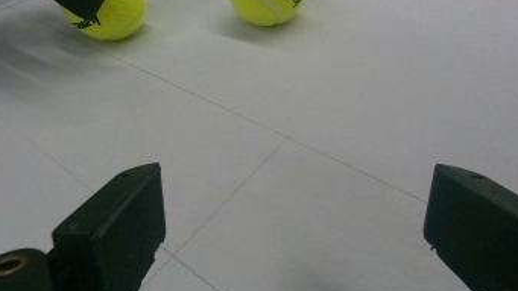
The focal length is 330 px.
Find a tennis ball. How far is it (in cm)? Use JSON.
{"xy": [268, 2], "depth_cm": 25.3}
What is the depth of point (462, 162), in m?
0.179
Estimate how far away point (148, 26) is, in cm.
30.1
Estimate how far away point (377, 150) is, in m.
0.188
